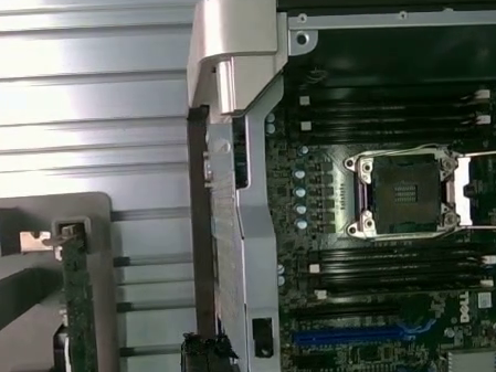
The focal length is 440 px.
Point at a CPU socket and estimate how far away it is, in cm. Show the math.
Position in the image: (402, 184)
Opposite edges: (355, 195), (452, 190)
Size in pixels = √((452 − 355)² + (195 − 190)²) = 97 px
Physical size ≈ 8.2 cm
Distance from the camera = focal length × physical size ÷ size in pixels = 440 × 8.2 ÷ 97 = 37.2 cm
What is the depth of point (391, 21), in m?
0.212
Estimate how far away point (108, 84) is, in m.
0.374
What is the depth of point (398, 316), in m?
0.366
